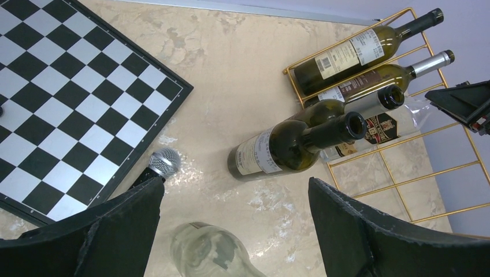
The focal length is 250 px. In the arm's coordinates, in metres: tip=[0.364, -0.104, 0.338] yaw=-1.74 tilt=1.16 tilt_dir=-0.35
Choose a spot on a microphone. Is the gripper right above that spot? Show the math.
Microphone: at (164, 165)
Where the gripper would land: (172, 201)
Offset right in the image ≈ -0.021 m
Offset up in the image ≈ 0.053 m
Image right, in the arm's axes = (cos(yaw), sin(yaw)) = (cos(-1.74), sin(-1.74)) = (-0.168, -0.986)
Image up, in the arm's axes = (-sin(yaw), cos(yaw)) = (0.986, -0.168)
Move = offset right × image right + offset up × image up = -0.021 × (-0.168, -0.986) + 0.053 × (0.986, -0.168) = (0.056, 0.012) m
Goal = tip + move = (0.364, -0.104) + (0.056, 0.012) = (0.420, -0.092) m
Length of the move = √(0.056² + 0.012²) = 0.057 m
Lined up (within 0.02 m)? 0.057 ≥ 0.02, so no
